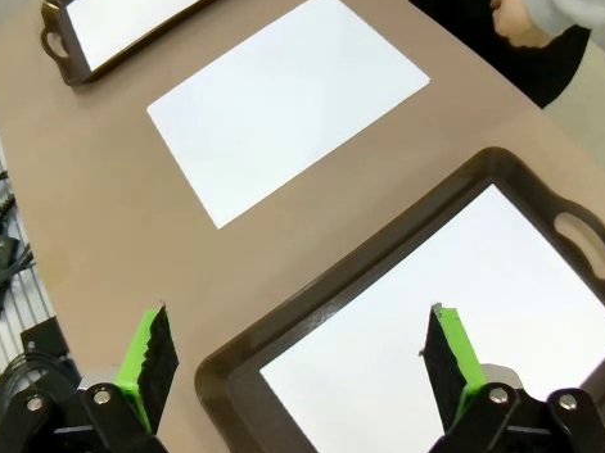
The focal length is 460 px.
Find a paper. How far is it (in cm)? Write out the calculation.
Location: (302, 85)
Edge pixels: (181, 169), (377, 34)
Span in pixels = √((377 - 181)² + (169 - 34)²) = 238 px
Real span ≈ 29.6 cm
Distance = focal length · real span / span in pixels = 460 · 29.6 / 238 = 57.2 cm
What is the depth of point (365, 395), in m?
0.390
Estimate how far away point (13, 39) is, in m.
0.744
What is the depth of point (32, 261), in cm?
68.2
